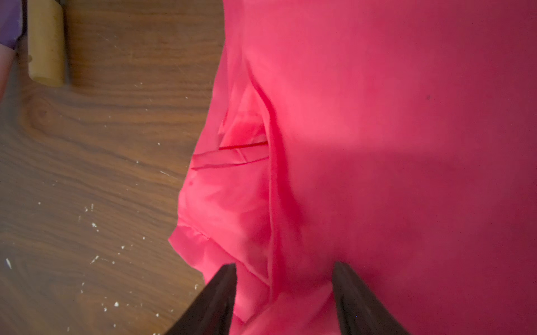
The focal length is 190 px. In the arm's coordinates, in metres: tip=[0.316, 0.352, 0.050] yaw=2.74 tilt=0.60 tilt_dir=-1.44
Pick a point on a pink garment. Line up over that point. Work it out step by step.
Pink garment: pixel (364, 158)
Where the gripper would land: (284, 272)
Error right in the picture: about 0.040 m
Error up in the picture: about 0.055 m
Picture right, in the arm's axes = (cos(yaw), sin(yaw)) = (cos(2.74), sin(2.74)) = (-0.920, 0.391)
Picture up, in the arm's axes = (-sin(yaw), cos(yaw)) = (-0.391, -0.920)
Move = error right * picture right + error up * picture up = 0.040 * (-0.920, 0.391) + 0.055 * (-0.391, -0.920) = (-0.058, -0.035) m
Goal = tip + move = (0.316, 0.352) + (-0.058, -0.035) = (0.258, 0.317) m
Length of the move = sqrt((-0.058)^2 + (-0.035)^2) = 0.068 m
Already lined up (within 0.02 m)? 0.068 >= 0.02, so no
